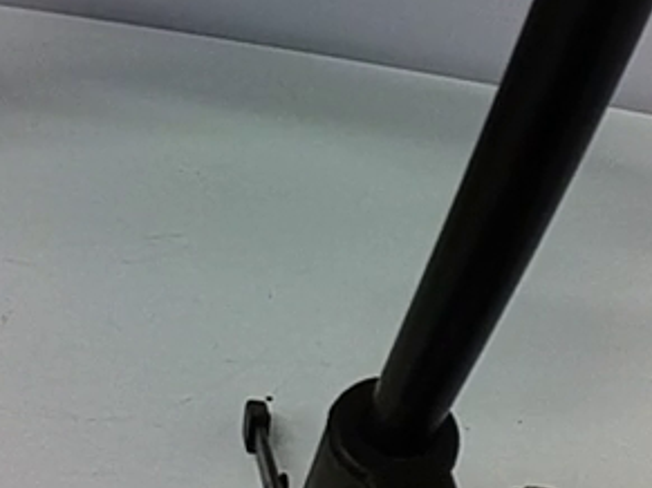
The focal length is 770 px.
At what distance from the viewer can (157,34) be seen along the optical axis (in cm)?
47.8

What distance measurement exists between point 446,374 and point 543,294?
30.3 cm

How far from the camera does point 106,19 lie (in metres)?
0.489

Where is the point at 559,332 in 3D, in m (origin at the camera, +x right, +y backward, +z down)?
(0.111, -0.358, 0.044)

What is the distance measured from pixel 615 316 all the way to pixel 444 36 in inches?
9.27

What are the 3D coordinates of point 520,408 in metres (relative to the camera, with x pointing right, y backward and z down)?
(0.082, -0.320, 0.072)

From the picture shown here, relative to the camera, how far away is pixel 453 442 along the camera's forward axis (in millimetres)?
99

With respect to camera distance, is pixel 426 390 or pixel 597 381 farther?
pixel 597 381

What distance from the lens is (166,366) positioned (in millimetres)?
299

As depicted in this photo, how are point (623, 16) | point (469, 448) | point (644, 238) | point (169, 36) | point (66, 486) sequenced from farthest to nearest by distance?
point (169, 36) > point (644, 238) > point (469, 448) > point (66, 486) > point (623, 16)

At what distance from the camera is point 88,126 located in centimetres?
39.5

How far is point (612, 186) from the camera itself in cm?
46.4

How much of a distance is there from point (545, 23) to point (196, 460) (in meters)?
0.241

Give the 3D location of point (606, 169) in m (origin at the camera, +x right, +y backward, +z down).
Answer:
(0.182, -0.476, -0.047)

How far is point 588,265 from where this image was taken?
1.316 ft

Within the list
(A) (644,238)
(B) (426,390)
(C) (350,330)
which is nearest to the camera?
(B) (426,390)

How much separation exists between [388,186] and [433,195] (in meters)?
0.025

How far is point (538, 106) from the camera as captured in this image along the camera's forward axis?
2.58 inches

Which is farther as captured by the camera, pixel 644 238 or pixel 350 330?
pixel 644 238

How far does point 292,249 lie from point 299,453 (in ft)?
0.358

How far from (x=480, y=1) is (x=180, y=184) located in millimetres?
248

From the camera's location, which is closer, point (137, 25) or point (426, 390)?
point (426, 390)

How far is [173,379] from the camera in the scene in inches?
11.66
